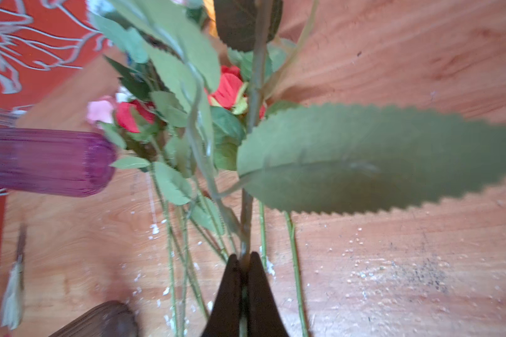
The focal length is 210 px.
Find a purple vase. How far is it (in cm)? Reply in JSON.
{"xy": [40, 161], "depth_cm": 29.0}
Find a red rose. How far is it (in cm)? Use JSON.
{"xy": [125, 121], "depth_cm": 27.6}
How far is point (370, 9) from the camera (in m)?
0.218
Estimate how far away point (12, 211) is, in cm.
54.1
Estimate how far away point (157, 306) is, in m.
0.283
